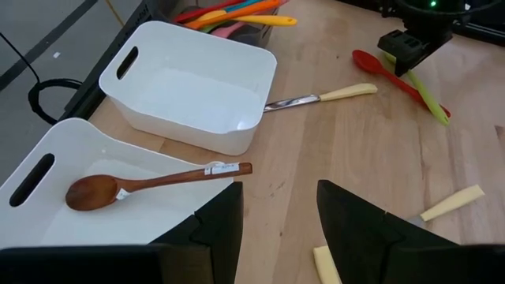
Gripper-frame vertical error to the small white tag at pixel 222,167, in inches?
Shift 2.0 in down.
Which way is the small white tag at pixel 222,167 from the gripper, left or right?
Pretty sure it's left.
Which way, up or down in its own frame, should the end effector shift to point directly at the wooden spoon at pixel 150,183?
Go down.
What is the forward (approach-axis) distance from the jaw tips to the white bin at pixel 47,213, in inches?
Roughly 5.3 in.
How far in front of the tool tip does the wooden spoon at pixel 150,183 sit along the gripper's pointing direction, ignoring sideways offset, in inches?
About 5.8 in, forward only.
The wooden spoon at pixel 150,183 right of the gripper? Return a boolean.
false
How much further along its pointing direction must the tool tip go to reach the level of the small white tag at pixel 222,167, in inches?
5.1 in in the pointing direction.
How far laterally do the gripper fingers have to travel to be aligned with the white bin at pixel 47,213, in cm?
Roughly 23.5 cm left.
